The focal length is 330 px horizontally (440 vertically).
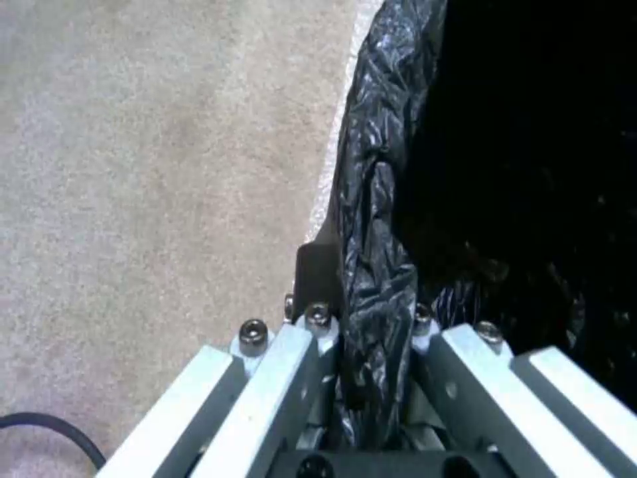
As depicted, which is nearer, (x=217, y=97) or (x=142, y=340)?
(x=142, y=340)

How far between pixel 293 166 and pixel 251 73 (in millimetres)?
106

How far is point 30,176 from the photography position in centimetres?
32.6

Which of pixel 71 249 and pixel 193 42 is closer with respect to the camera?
pixel 71 249

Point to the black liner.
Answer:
(371, 265)

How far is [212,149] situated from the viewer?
36.4cm

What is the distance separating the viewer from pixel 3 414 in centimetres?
27.1

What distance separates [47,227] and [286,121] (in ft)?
0.851

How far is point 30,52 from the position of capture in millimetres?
356

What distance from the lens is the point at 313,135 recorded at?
38.3 cm

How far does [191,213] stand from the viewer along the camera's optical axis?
34.3 cm

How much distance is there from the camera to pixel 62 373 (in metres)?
0.284

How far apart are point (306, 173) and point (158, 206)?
16.1cm

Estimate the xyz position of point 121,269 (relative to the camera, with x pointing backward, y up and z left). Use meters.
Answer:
(-0.316, -0.023, 0.195)

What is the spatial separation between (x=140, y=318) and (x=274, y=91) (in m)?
0.239

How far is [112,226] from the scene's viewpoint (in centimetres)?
32.6

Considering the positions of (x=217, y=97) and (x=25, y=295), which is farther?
(x=217, y=97)

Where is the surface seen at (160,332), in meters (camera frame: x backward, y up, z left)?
(-0.303, -0.067, 0.149)
